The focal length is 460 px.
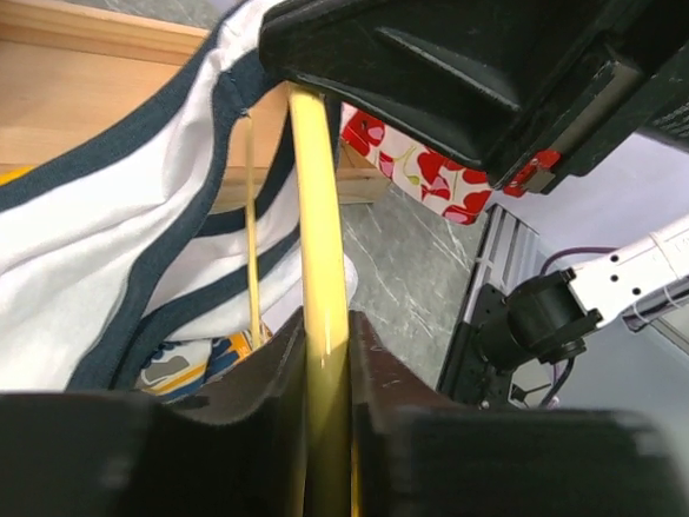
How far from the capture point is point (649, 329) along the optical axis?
2.569 feet

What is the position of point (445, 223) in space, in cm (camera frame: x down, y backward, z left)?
(-5.2, -67.5, -14.9)

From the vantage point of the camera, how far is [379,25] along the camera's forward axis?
129 millimetres

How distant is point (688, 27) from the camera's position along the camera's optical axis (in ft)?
0.35

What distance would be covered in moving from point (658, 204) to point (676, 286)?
14.5 cm

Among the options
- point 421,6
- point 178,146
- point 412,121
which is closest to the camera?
point 421,6

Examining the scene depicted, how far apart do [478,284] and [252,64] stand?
0.53 meters

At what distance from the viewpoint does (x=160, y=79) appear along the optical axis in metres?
0.56

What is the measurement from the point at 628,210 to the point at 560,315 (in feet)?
1.11

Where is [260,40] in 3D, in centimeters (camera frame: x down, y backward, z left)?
(-6.4, -13.5, 2.4)

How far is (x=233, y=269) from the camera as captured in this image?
23.6 cm

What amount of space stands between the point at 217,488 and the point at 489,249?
0.68 metres

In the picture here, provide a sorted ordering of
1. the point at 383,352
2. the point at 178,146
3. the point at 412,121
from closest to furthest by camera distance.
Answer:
1. the point at 383,352
2. the point at 412,121
3. the point at 178,146

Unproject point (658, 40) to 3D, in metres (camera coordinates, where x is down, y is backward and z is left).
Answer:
(-0.054, -0.113, -0.078)

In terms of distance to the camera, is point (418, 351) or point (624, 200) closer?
point (418, 351)

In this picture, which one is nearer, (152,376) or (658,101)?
(658,101)

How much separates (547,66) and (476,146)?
32mm

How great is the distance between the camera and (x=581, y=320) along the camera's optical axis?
43.0 cm

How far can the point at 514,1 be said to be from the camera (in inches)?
4.79

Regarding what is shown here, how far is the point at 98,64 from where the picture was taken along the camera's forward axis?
0.52 meters

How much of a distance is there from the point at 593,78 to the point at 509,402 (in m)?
0.48

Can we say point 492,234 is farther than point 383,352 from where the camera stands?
Yes

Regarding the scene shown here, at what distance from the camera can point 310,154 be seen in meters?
0.14
